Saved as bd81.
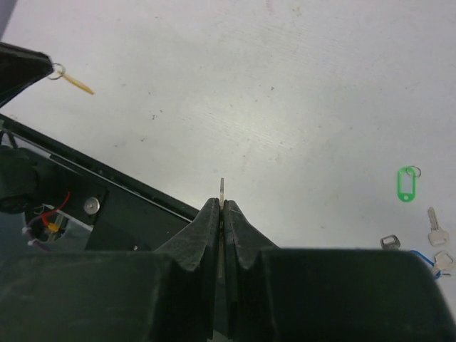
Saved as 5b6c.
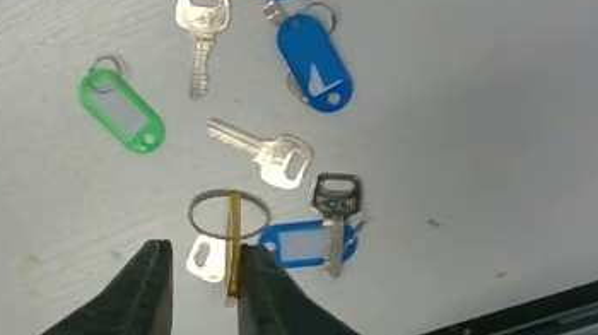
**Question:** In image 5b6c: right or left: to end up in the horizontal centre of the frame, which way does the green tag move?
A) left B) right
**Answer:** B) right

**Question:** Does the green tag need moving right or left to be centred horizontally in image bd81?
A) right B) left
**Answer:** B) left

